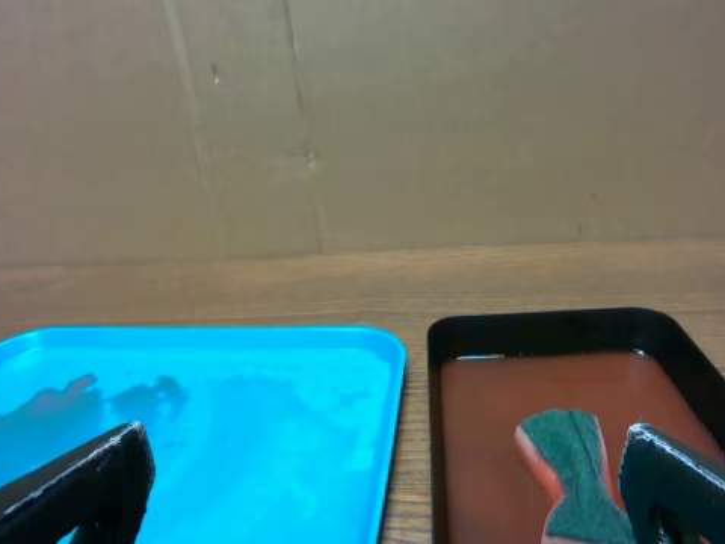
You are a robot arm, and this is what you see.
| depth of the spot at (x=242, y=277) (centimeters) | 62.1 |
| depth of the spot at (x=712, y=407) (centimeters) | 30.4 |
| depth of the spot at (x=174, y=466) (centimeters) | 34.3 |
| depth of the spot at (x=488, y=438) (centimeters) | 32.9 |
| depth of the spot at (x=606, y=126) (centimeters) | 54.1 |
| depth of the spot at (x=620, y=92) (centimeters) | 52.4 |
